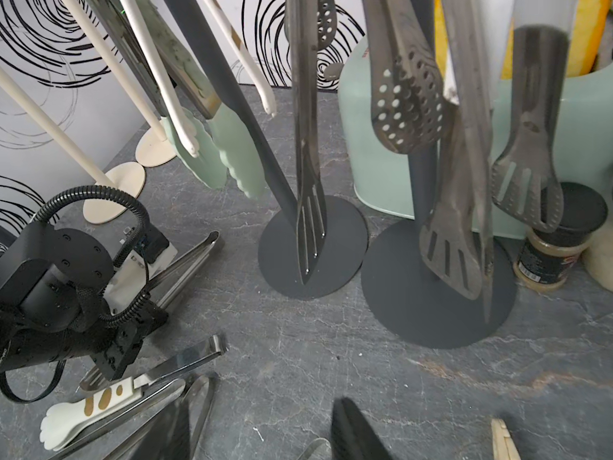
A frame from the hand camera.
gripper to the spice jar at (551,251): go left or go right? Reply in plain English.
To bring the tool in line with the spice jar at (551,251), nudge it right.
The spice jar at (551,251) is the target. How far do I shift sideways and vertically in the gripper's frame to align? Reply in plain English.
Aligning the claw with the spice jar at (551,251) in the tool frame takes 0.223 m right and 0.059 m down.
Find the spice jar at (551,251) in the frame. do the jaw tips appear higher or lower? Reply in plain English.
The jaw tips are lower in the frame.
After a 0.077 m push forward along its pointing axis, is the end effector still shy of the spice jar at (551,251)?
Yes
